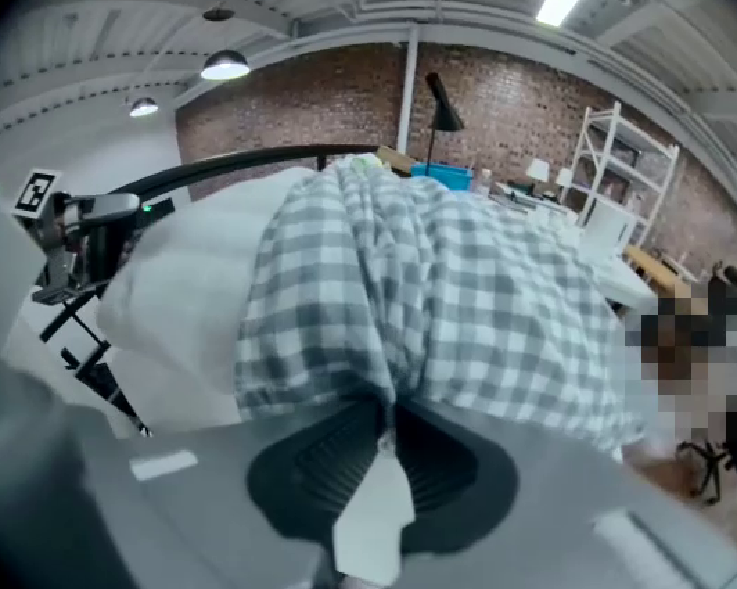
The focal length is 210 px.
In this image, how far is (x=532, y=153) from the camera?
5.801 feet

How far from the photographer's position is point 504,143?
185.8 cm

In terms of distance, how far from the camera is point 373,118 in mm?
2296

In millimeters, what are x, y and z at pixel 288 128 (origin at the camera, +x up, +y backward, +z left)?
(2645, -2756, 1319)

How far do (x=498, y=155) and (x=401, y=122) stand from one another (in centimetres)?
124.7

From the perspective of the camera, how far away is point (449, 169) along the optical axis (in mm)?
1143

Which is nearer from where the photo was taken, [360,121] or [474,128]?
[474,128]

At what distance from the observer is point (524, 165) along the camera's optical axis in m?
1.894

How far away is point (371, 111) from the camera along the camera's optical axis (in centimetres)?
224.3

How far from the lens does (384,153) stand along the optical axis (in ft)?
3.358

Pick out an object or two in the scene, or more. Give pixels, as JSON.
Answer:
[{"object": "gathered pillowcase", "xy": [438, 298]}]

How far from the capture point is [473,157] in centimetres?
211.5

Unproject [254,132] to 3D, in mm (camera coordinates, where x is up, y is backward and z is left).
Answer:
(2883, -2983, 2098)

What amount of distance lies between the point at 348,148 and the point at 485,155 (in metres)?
1.715

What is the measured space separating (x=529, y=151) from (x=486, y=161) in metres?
0.551

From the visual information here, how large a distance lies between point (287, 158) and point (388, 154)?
1.878 feet
